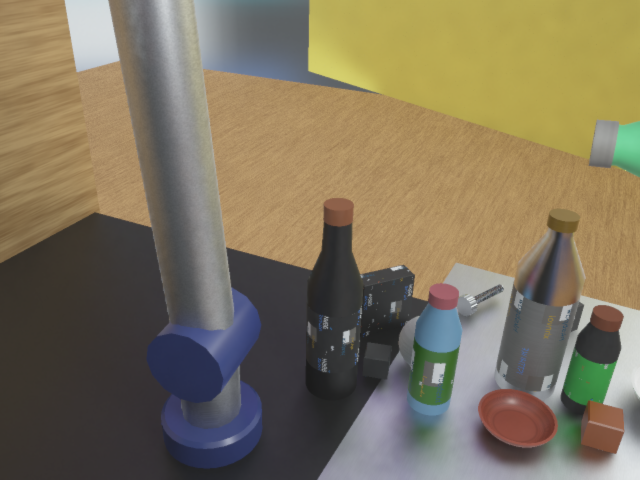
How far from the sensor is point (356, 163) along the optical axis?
3851 mm

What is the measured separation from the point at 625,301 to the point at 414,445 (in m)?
2.253

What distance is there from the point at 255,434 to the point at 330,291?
16.3 cm

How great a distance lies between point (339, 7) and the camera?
542.8cm

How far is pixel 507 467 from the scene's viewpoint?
0.604 meters

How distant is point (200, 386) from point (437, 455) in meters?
0.254

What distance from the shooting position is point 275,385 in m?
0.700

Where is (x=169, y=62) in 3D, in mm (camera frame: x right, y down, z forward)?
(-108, -127, 431)

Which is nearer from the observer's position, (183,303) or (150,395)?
(183,303)

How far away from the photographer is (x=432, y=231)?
120.21 inches

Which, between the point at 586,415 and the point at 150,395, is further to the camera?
the point at 150,395

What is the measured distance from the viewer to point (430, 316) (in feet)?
2.023

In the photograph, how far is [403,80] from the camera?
16.694ft

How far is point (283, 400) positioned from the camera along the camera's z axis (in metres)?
0.679

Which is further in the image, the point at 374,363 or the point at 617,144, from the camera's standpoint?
the point at 374,363

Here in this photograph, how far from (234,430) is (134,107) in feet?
1.063

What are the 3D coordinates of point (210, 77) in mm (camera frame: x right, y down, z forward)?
(-1037, -1539, 5702)
